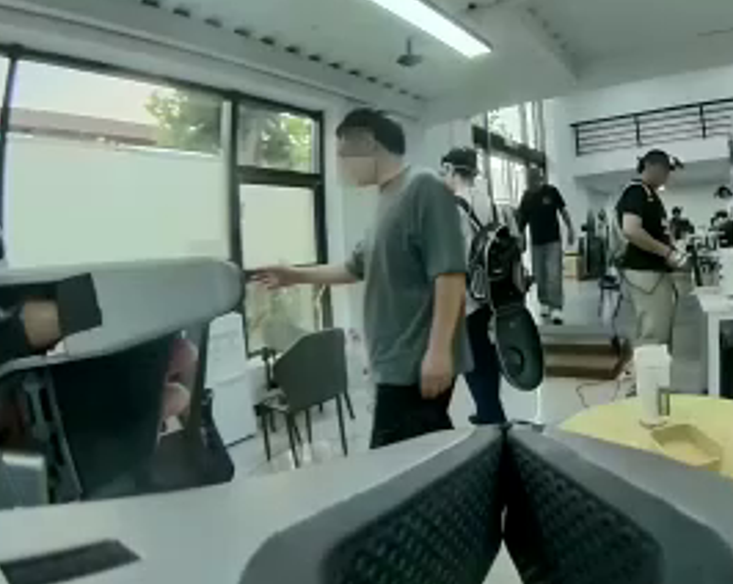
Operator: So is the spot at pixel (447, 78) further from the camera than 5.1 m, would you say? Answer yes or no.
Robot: no
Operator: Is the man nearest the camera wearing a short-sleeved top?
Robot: Yes, he is wearing a short-sleeved top.
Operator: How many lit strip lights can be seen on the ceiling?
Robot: There is one lit strip light on the ceiling.
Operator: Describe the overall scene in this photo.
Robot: Several people are standing in a bright indoor workspace with large windows and white walls. A man in a dark grey-green T-shirt reaches out to the left, while others stand farther back, near equipment and a raised floor area. Dark textured gripper jaws show at the bottom, and a yellow table with a white cup on it is at the right.
